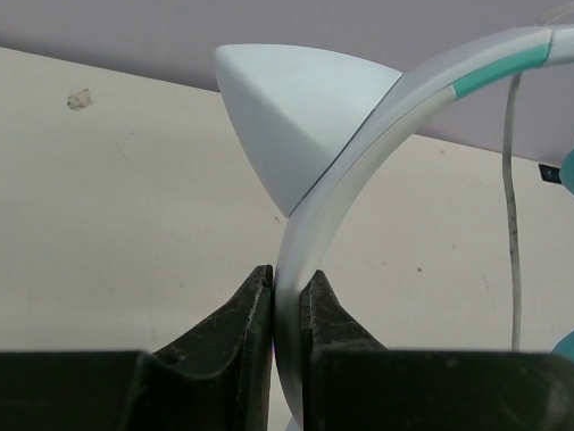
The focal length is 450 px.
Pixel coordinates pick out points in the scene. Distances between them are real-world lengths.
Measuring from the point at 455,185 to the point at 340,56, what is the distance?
60.2 cm

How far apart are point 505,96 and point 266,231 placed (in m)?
0.38

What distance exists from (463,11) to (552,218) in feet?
1.36

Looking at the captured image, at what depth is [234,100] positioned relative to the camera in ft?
0.42

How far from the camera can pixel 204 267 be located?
50.1cm

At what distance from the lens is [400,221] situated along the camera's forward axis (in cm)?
61.3

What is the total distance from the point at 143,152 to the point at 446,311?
0.43 metres

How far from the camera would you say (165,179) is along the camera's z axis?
0.53 m

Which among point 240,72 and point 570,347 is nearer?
point 240,72

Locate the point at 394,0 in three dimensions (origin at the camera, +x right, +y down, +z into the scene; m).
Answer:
(0.114, -0.227, 0.471)

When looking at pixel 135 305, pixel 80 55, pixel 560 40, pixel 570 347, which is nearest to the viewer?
pixel 560 40

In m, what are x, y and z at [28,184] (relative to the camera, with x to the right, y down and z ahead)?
(-0.268, -0.032, 0.475)

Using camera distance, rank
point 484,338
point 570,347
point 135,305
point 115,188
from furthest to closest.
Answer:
1. point 484,338
2. point 115,188
3. point 135,305
4. point 570,347

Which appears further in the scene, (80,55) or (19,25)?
(80,55)

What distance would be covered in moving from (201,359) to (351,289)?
48.9cm

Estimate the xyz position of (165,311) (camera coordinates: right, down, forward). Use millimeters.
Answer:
(-127, 100, 471)

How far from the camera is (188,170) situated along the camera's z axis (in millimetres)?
539

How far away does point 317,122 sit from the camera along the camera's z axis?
0.11 meters

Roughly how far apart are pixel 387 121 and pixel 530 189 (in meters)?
0.73

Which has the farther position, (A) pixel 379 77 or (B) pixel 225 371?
(A) pixel 379 77

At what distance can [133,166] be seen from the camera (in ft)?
1.70

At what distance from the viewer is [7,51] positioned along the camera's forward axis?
52.1cm

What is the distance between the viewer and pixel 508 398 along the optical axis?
1.22 inches
